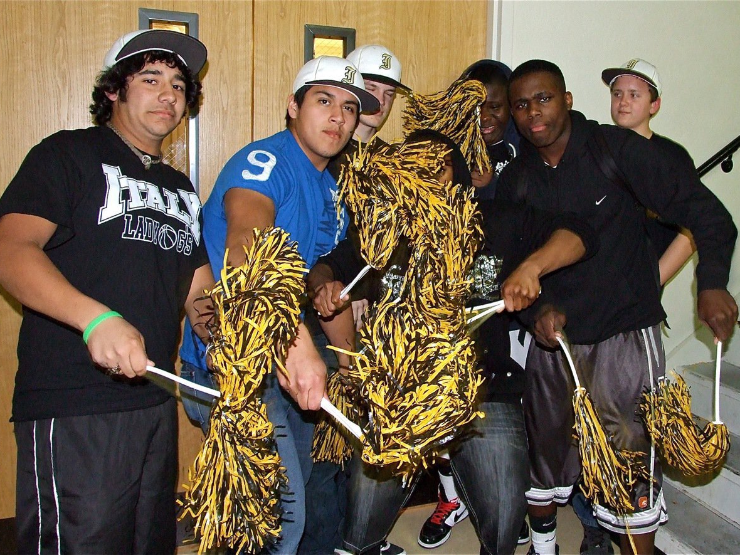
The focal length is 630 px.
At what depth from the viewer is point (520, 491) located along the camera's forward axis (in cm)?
181

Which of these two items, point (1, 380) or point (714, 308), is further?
point (1, 380)

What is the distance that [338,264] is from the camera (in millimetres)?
1789

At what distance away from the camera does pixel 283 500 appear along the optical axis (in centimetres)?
167

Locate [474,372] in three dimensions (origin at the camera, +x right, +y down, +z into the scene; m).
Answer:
(0.24, 0.22, 1.46)

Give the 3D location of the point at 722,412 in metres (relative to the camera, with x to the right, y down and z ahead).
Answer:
(1.57, 0.60, 2.80)

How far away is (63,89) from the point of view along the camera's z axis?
8.50ft

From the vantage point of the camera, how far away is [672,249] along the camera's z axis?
7.78ft

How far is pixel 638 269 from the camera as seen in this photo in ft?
6.79

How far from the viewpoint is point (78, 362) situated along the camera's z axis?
146 centimetres

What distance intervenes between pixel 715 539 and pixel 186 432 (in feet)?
7.41

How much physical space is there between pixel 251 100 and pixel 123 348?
188cm

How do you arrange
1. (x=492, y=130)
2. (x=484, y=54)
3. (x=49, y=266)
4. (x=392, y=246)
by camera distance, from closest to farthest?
(x=49, y=266), (x=392, y=246), (x=492, y=130), (x=484, y=54)

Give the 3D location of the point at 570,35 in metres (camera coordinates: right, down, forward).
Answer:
(0.95, -1.15, 2.99)

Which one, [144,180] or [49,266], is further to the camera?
[144,180]

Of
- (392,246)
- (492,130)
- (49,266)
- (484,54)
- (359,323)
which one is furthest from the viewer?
(484,54)

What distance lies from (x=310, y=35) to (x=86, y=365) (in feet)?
6.37

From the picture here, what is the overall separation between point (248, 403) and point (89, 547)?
55cm

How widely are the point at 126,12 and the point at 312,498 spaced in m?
2.08

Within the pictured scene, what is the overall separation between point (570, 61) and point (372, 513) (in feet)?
7.54

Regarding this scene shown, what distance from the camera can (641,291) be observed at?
2067 mm

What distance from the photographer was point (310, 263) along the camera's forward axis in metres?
1.80

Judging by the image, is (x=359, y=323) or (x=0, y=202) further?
(x=359, y=323)
